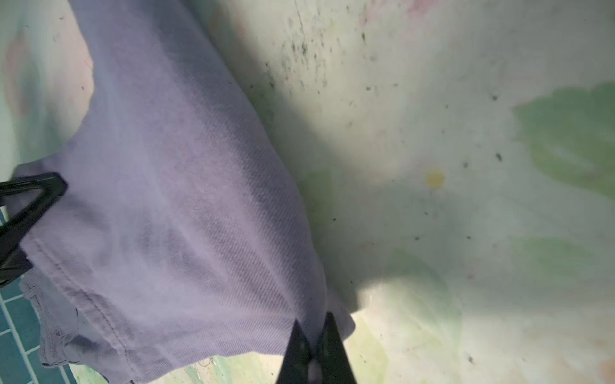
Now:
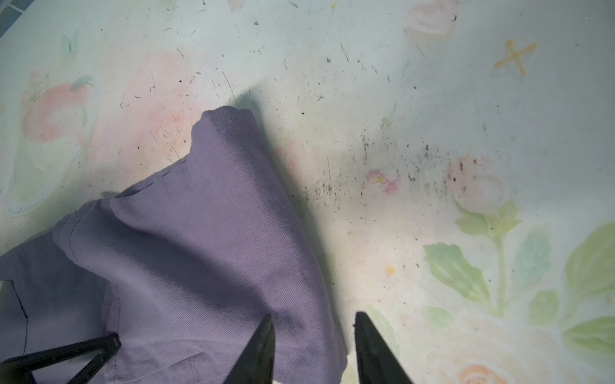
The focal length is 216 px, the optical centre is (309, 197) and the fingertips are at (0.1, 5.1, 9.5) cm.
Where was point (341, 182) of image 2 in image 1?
[322, 27]
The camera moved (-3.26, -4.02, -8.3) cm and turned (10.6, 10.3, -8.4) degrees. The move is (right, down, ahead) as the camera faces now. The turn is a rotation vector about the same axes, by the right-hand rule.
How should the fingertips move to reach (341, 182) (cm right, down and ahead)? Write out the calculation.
Match in image 1: (322, 27)
Lens distortion: small
Corrected for the turn = (322, 27) rotated by (-10.6, -10.3, 8.4) degrees = (303, 85)
Parallax in y = 85 - 182 = -97 px
Pixels from centre = 85 - 197 = -112 px
Depth = (focal length * move down - pixels from centre * move ahead) / parallax = (216 * (-4.02) - (-112) * (-8.3)) / (-97) = (-868.32 - 929.6) / (-97) = -1797.92 / (-97) = 18.5 cm
Right of the camera = (x - centre x) * depth / focal length = (341 - 309) * 18.5 / 216 = 2.7 cm
Down from the camera = (y - centre y) * depth / focal length = (182 - 197) * 18.5 / 216 = -1.3 cm
Offset = (right, down, depth) - fingertips = (2.7, -1.3, 18.5) - (0.1, 5.1, 9.5) = (2.6, -6.4, 9.0) cm
If I closed now, would that point be between the fingertips? no
